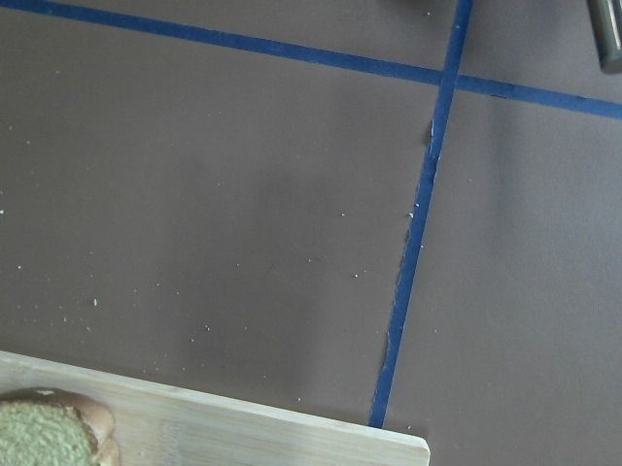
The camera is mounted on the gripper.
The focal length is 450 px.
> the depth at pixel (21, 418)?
0.292 m.
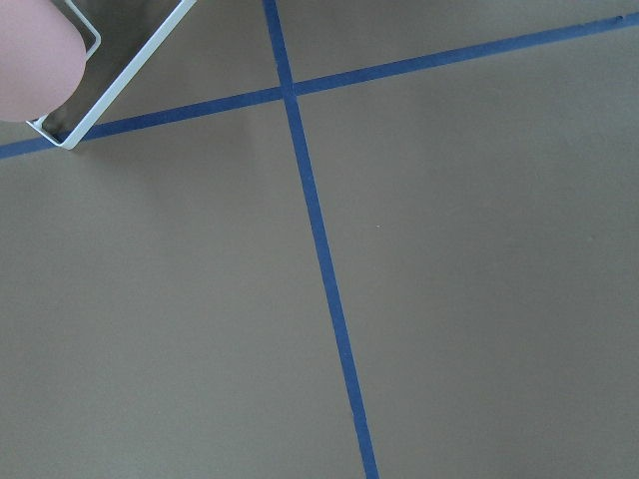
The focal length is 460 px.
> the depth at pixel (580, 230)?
0.361 m.
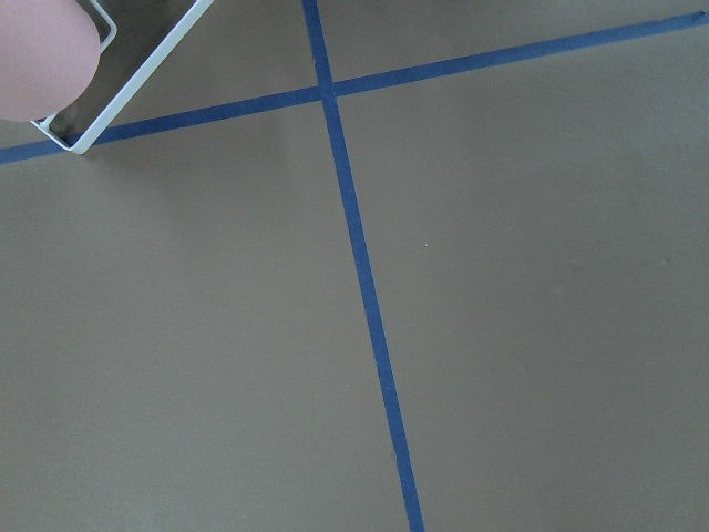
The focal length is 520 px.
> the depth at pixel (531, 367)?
0.356 m.
